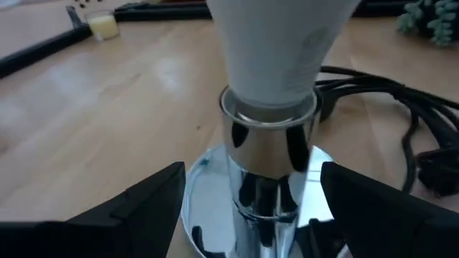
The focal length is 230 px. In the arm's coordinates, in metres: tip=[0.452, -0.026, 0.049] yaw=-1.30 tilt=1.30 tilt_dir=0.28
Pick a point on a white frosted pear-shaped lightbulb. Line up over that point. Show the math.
White frosted pear-shaped lightbulb: pixel (280, 32)
Spot straight below the gripper: (251, 207)
Error right in the image ~ 0.005 m
Error up in the image ~ -0.017 m (measured in the arm's xy plane; from this camera angle, the point appears above the landing spot)
Image right, in the arm's axes = (cos(yaw), sin(yaw)) = (cos(-1.30), sin(-1.30)) = (0.267, -0.964)
Image up, in the arm's axes = (-sin(yaw), cos(yaw)) = (0.964, 0.267)
Move = error right * image right + error up * image up = 0.005 * (0.267, -0.964) + (-0.017) * (0.964, 0.267) = (-0.015, -0.009) m
Target = tip + move = (0.452, -0.026) + (-0.015, -0.009) = (0.437, -0.035) m
Length of the move = sqrt((-0.015)**2 + (-0.009)**2) = 0.017 m
Lined up to begin with (within 0.02 m)? 0.017 < 0.02, so yes
